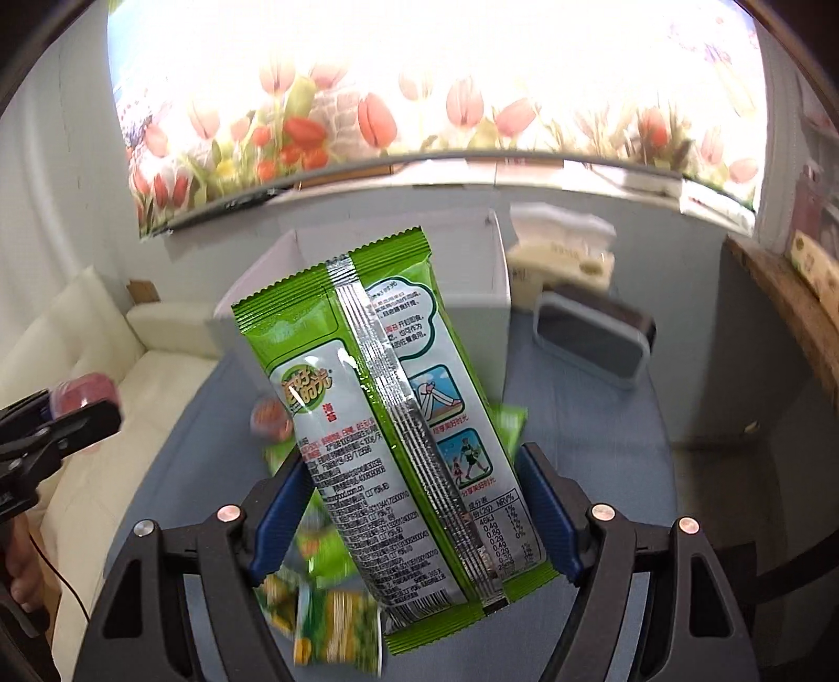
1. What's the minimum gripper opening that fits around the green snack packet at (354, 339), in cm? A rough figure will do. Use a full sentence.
The green snack packet at (354, 339) has a width of 6 centimeters.
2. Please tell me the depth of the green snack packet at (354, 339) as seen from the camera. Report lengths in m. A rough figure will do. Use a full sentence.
The camera is separated from the green snack packet at (354, 339) by 0.10 meters.
